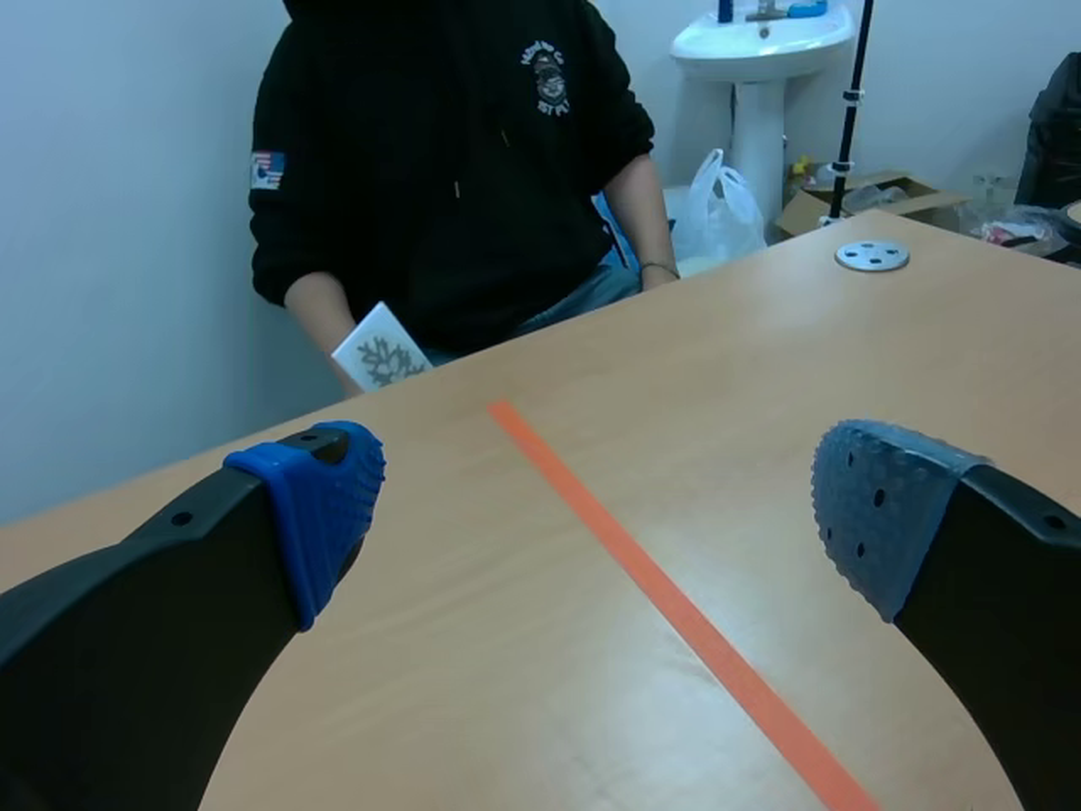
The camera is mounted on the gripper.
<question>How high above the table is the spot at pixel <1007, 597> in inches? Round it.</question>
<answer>10 in.</answer>
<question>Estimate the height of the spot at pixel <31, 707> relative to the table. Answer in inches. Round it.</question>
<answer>11 in.</answer>
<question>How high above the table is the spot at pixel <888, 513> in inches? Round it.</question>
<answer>10 in.</answer>
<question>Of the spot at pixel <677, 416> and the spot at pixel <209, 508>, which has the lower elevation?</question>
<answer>The spot at pixel <677, 416>.</answer>
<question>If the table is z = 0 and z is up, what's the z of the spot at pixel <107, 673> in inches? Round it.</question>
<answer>11 in.</answer>
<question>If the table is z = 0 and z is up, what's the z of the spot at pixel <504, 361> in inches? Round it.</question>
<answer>0 in.</answer>
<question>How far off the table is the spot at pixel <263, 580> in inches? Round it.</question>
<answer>11 in.</answer>
